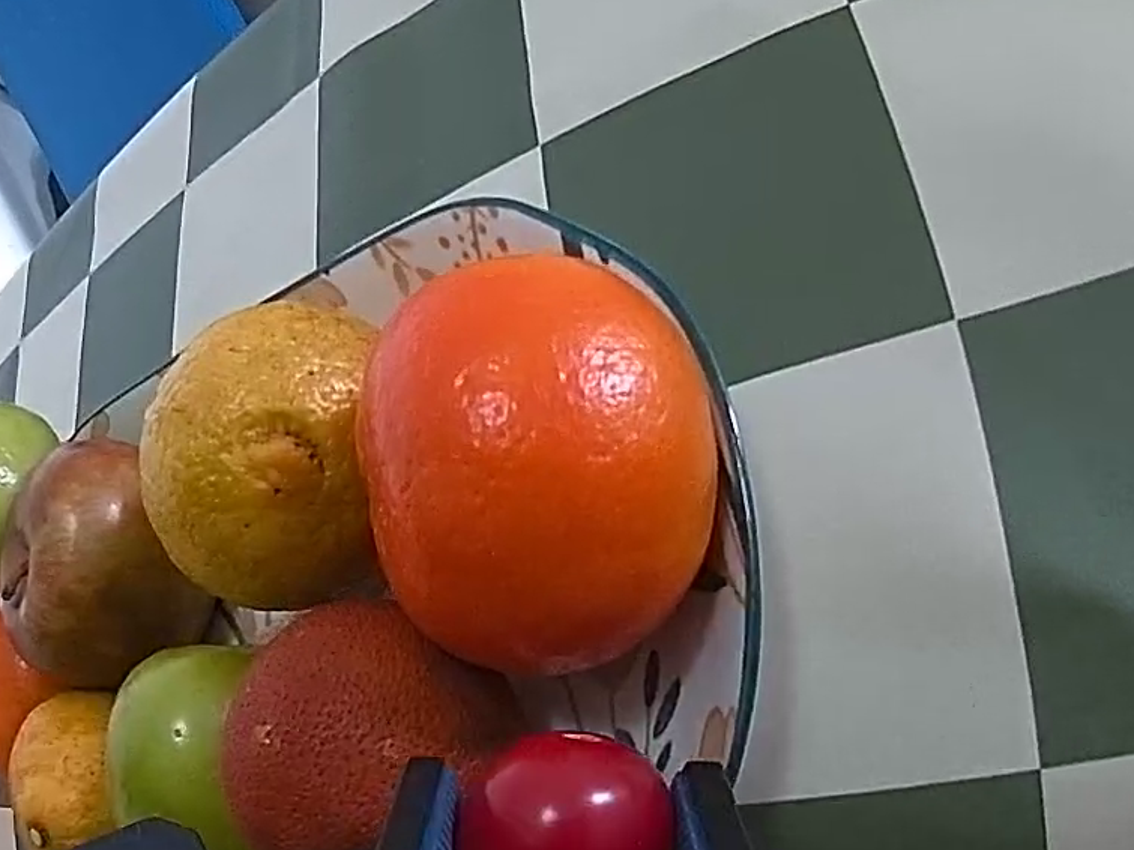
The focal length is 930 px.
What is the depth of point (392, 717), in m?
0.139
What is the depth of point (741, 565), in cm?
13.2
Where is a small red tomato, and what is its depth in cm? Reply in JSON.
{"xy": [570, 820], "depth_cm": 11.2}
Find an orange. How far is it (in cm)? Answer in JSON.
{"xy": [536, 442], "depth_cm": 11.7}
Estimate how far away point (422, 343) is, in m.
0.126
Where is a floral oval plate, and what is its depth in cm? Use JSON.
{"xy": [679, 699], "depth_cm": 15.1}
